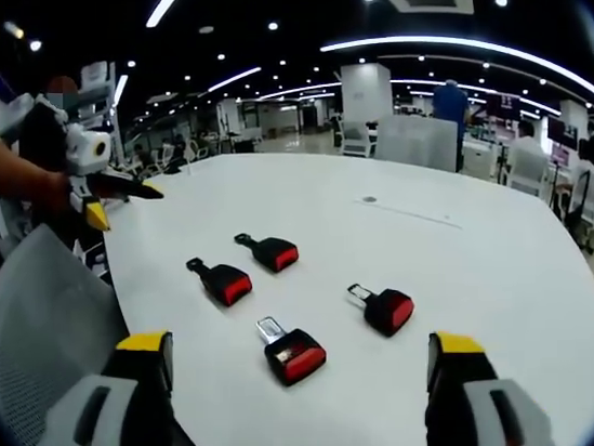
<question>Is the spot at pixel (315,312) further away from the camera than the spot at pixel (375,237)? Write 1 for yes and 0 for no.</question>
<answer>0</answer>
<question>What depth would a depth sensor at the camera report for the spot at pixel (381,207)?</question>
<answer>Around 551mm.</answer>
<question>How far apart, point to point, are the spot at pixel (314,285) and the spot at pixel (341,41)?</question>
<answer>Around 5095mm.</answer>
<question>I need to know which is nearer the camera, the spot at pixel (234,379) or the spot at pixel (190,101).</question>
<answer>The spot at pixel (234,379).</answer>
<question>Taking 100mm as the threshold, is the spot at pixel (314,285) beyond it from the camera? Write 1 for yes and 0 for no.</question>
<answer>1</answer>
<question>Judging from the image, how far is the spot at pixel (375,237) from the spot at pixel (315,312)?</question>
<answer>Around 216mm.</answer>
